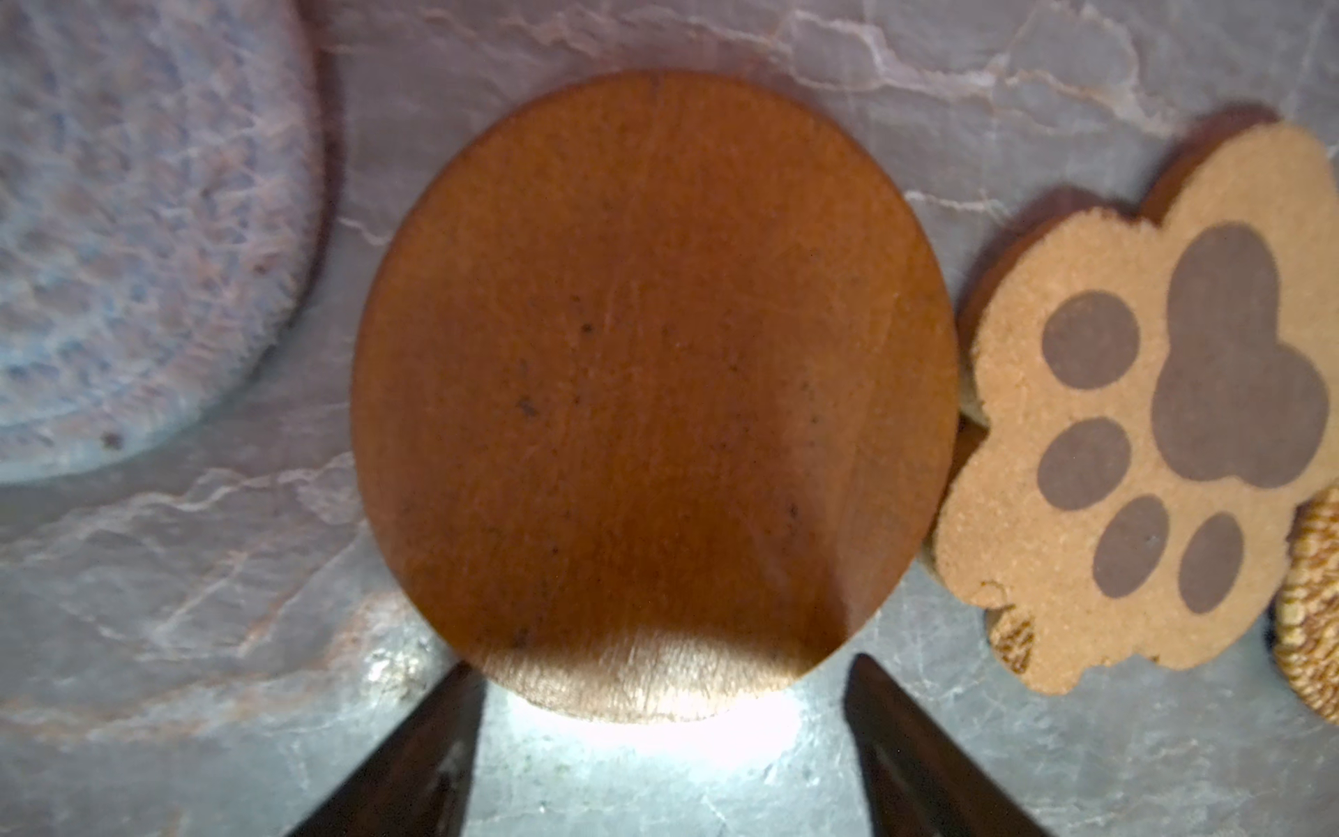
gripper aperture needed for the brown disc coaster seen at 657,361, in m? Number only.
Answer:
0.107
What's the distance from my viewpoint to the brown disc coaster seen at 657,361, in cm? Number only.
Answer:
8.1
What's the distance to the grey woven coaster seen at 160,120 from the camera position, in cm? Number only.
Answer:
6.8
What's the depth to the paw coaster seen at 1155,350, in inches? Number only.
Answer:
4.1
